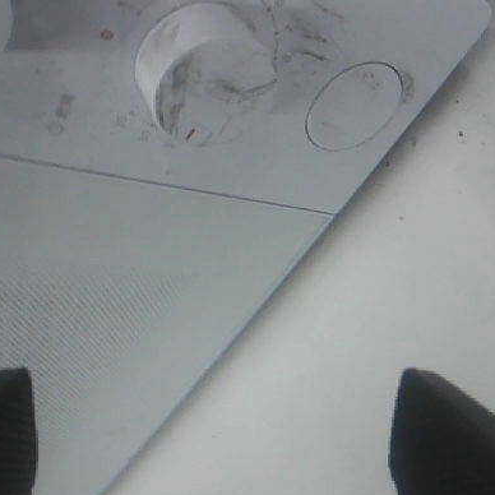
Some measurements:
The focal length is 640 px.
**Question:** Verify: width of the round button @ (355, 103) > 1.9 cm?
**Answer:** Yes

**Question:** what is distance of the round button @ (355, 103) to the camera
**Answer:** The range from the camera to the round button @ (355, 103) is 21.6 cm.

